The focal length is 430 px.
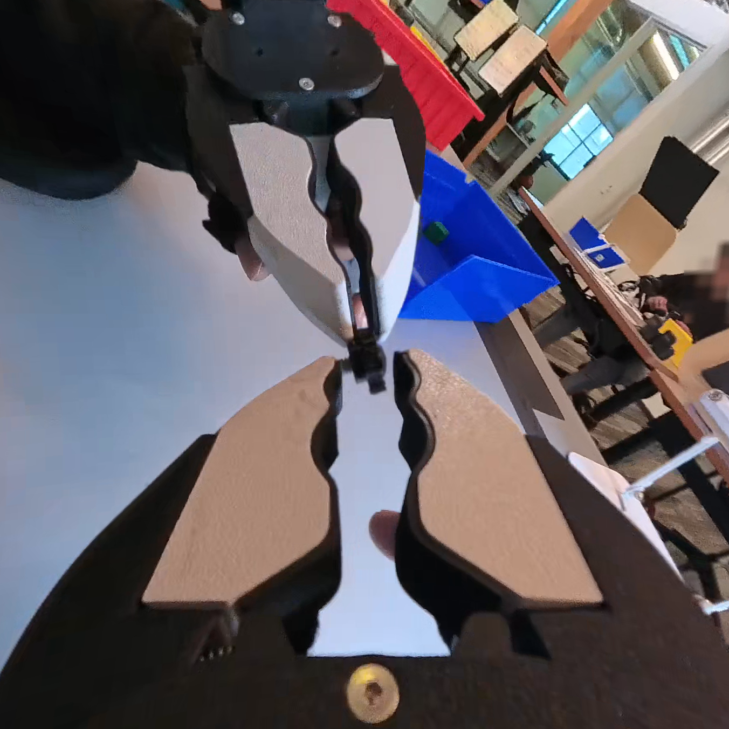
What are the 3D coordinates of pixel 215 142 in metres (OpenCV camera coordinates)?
(-0.053, -0.079, 0.162)

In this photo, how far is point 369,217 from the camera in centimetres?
16.0

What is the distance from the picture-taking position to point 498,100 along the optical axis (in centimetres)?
313.1

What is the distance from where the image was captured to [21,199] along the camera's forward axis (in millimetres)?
254

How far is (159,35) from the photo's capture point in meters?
0.245

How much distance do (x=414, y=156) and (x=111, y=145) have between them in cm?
23.9

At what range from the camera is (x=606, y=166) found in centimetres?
480.7

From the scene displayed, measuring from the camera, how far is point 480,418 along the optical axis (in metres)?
0.098

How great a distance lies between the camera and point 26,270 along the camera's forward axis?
0.749 ft

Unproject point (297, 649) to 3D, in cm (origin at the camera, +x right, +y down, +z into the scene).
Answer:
(-3.0, 12.9, 18.9)

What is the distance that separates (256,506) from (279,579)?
0.016 meters

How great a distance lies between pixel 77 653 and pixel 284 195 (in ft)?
0.464

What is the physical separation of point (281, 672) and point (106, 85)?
31.3 centimetres

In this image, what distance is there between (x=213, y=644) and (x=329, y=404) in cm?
5.5

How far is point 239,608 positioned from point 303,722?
0.065 feet

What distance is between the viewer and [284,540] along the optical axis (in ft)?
0.230

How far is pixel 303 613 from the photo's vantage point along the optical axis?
7.1 centimetres

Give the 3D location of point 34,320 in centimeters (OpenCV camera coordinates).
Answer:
(-15.9, -2.0, 21.4)
